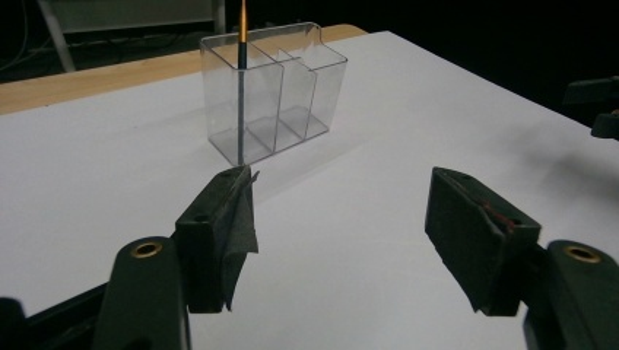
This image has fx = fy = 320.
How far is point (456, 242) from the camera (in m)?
0.083
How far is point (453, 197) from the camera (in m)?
0.084
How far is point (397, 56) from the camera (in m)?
0.562
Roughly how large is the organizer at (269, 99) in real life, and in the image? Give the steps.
True size ≈ 13.2 cm
Opposite edges: (204, 103), (340, 83)
Size in pixels = √((340 - 204)² + (103 - 83)²) = 137 px
